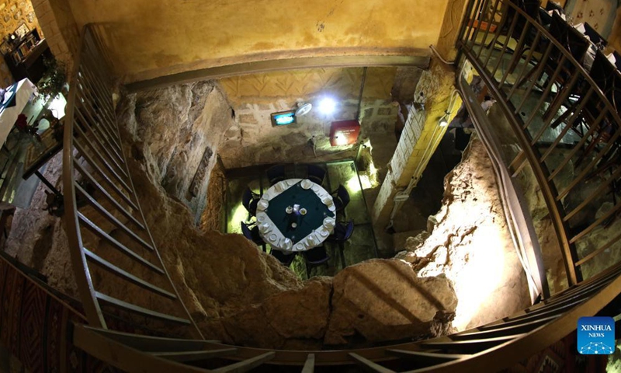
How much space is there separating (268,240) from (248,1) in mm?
4759

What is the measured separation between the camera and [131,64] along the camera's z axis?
186 inches

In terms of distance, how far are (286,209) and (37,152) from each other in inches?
186

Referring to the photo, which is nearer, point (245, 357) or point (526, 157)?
point (245, 357)

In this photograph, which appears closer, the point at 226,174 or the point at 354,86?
the point at 354,86

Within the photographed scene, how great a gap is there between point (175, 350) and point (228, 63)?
13.1 feet

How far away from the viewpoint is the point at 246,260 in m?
3.91

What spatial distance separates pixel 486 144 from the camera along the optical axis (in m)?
4.32

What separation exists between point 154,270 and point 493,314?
371 centimetres

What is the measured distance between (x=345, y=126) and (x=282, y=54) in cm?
366

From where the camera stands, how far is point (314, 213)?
803 centimetres

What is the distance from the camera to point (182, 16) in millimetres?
4434

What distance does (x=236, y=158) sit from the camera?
9461 millimetres

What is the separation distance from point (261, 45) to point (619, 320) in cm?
485

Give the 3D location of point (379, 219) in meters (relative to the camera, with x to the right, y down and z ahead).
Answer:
(1.75, 0.84, 8.72)

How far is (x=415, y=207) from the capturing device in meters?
8.84

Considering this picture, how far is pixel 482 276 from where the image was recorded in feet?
13.8

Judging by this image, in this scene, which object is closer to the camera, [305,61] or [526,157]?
[526,157]

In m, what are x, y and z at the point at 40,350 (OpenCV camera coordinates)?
(-1.97, 1.20, 2.49)

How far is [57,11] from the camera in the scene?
398 cm

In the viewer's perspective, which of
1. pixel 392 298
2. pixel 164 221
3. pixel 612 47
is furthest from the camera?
pixel 612 47

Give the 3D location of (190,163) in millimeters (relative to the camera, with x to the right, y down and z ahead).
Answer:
(-2291, -437, 6527)

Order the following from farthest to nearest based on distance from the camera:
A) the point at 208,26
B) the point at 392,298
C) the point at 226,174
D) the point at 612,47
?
the point at 226,174 → the point at 612,47 → the point at 208,26 → the point at 392,298
